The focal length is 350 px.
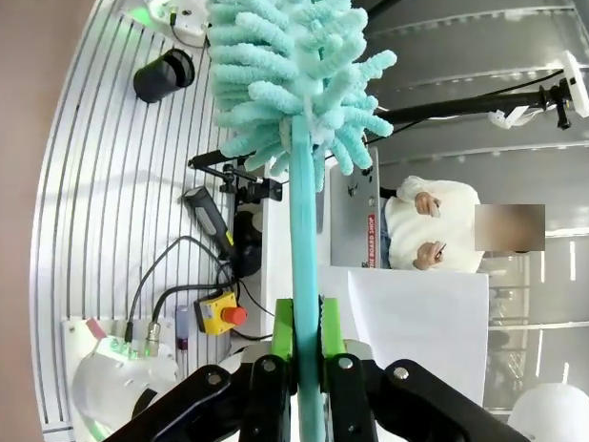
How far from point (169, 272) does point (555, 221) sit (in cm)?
234.0

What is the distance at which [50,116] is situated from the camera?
33.9cm

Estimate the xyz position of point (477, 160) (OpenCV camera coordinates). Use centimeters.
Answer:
(127.9, -42.6, 217.4)

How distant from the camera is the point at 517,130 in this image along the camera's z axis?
1.997 m

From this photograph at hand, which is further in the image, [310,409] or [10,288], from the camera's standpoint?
[10,288]

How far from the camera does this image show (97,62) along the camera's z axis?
1.731 feet

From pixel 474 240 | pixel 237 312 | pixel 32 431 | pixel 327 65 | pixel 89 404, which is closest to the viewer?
pixel 327 65

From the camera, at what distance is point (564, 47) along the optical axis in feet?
5.867

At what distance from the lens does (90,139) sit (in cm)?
52.5

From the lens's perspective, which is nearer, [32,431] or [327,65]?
[327,65]

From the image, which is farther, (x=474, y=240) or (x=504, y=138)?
(x=504, y=138)

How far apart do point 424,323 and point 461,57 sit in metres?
2.522

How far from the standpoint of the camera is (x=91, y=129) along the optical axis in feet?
1.732

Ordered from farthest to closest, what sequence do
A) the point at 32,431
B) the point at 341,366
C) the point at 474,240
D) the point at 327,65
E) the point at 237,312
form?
1. the point at 474,240
2. the point at 237,312
3. the point at 32,431
4. the point at 327,65
5. the point at 341,366

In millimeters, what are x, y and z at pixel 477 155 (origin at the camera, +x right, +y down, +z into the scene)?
(1281, -467, 2172)

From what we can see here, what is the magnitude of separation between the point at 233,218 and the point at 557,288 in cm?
220.5

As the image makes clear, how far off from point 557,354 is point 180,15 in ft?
8.842

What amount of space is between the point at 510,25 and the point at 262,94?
3002 millimetres

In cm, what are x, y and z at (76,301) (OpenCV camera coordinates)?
(-36.2, 13.1, 48.5)

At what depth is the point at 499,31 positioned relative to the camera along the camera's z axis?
210.6 centimetres

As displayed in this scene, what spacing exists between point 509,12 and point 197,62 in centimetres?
269.7

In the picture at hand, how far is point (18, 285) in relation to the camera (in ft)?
0.973

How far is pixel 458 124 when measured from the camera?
2.245 metres
